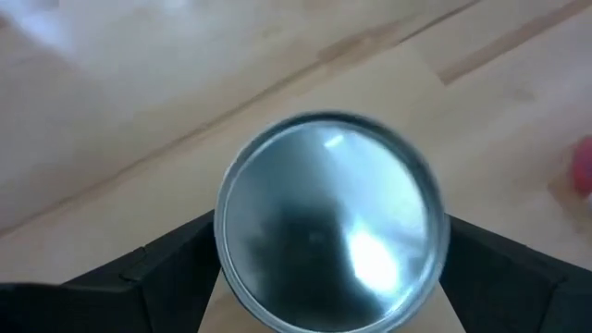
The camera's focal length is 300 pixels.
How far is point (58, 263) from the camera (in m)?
0.179
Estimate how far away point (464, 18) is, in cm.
22.1
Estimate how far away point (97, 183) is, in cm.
19.0
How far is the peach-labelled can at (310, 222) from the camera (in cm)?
8.9
